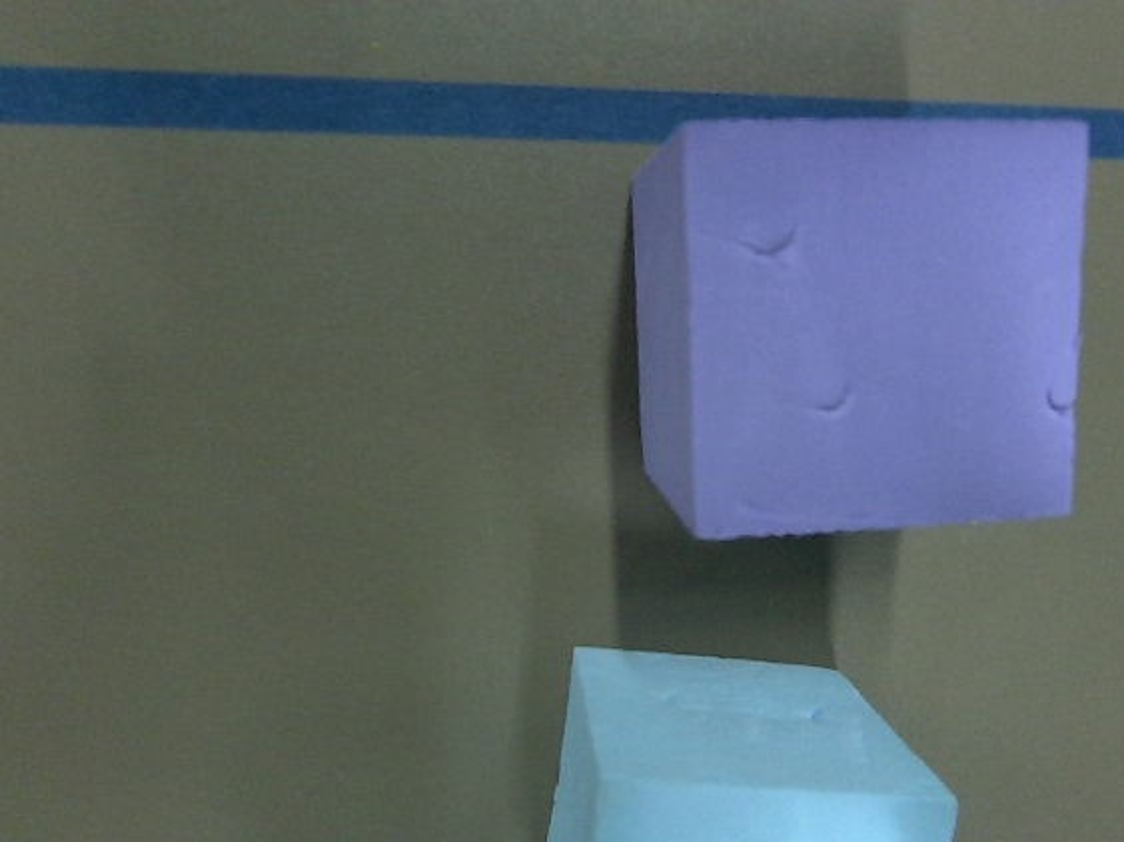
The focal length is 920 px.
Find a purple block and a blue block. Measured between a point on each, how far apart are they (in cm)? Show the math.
Purple block: pixel (863, 320), depth ≈ 13.5 cm
Blue block: pixel (739, 819), depth ≈ 13.3 cm
Offset across the image ≈ 7.5 cm
Depth offset = 13.5 - 13.3 = 0.2 cm
Straight-line distance = sqrt(offset across the image^2 + depth offset^2) = sqrt(7.5^2 + 0.2^2) = 7.5 cm
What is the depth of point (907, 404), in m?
0.138
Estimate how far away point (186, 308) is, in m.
0.178
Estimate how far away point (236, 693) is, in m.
0.193
